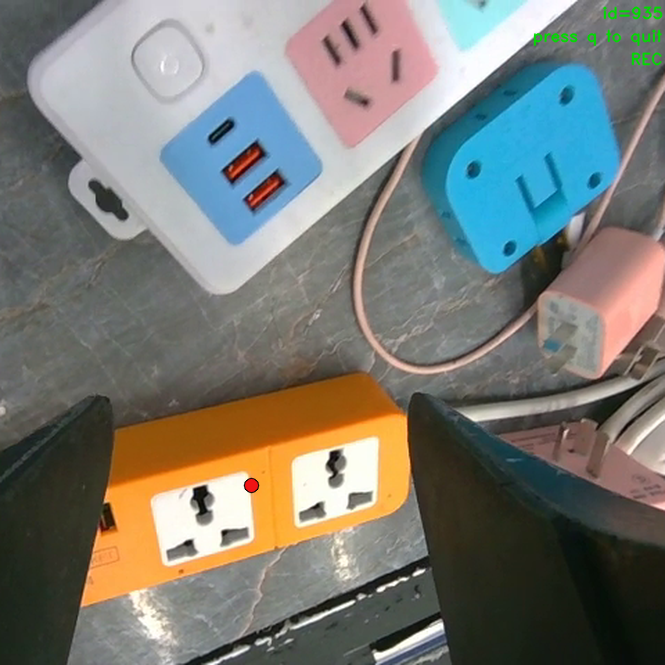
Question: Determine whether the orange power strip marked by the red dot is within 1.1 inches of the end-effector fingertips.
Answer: No

